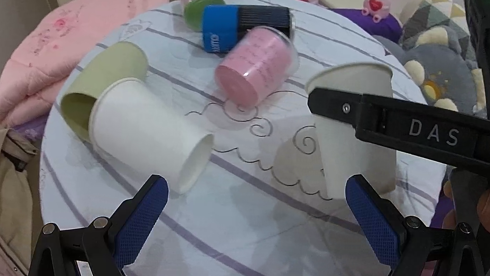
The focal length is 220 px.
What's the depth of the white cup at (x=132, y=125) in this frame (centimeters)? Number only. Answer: 13.3
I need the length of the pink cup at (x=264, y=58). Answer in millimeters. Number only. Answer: 85
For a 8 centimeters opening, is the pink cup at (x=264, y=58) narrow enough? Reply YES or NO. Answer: YES
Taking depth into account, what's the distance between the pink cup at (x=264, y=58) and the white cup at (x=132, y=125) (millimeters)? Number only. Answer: 128
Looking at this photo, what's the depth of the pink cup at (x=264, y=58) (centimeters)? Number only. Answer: 19.6
